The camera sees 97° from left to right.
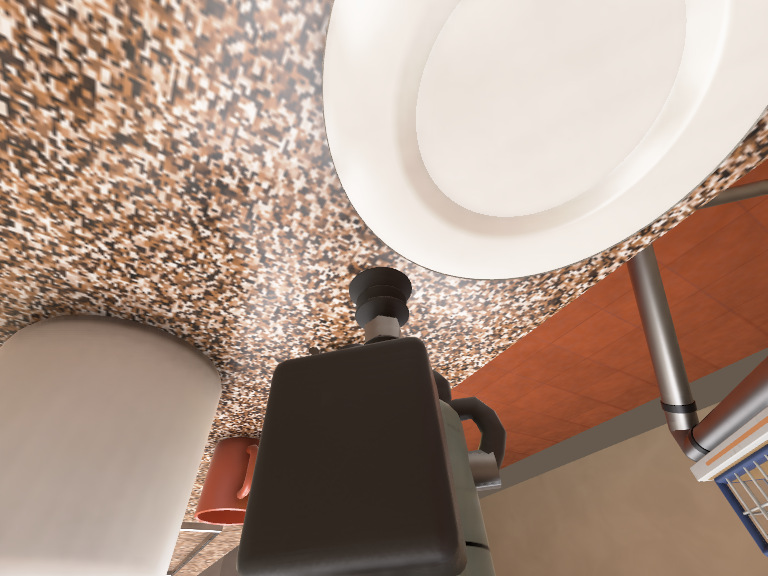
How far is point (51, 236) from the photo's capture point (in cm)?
25.4

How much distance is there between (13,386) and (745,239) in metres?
2.297

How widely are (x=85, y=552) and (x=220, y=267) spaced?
206 mm

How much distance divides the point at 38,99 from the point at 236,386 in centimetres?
31.8

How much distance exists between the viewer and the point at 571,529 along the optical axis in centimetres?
332.9

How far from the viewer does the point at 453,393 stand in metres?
2.362

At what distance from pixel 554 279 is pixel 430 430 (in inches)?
12.06

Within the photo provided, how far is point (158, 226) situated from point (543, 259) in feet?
0.978

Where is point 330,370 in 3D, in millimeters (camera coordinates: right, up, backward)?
(-10, -16, -65)

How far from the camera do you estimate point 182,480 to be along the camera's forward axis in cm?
30.1

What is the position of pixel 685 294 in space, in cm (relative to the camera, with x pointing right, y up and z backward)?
(155.9, -3.4, -176.8)

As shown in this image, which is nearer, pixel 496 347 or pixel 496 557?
pixel 496 347

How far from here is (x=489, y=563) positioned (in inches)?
2.67

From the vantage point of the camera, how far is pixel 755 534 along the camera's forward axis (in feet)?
1.902

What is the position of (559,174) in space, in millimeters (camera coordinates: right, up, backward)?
(122, 79, -238)

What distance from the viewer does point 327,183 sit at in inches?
9.36

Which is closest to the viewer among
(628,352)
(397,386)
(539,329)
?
(397,386)

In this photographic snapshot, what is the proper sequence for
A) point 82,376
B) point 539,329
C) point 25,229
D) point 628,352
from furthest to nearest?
point 628,352 > point 539,329 > point 82,376 > point 25,229

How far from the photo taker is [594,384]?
2.392 m

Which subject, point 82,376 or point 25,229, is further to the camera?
point 82,376

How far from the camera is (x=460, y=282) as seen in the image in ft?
1.028

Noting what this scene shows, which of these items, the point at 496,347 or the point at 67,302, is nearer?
the point at 67,302

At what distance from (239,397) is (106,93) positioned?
0.348 m
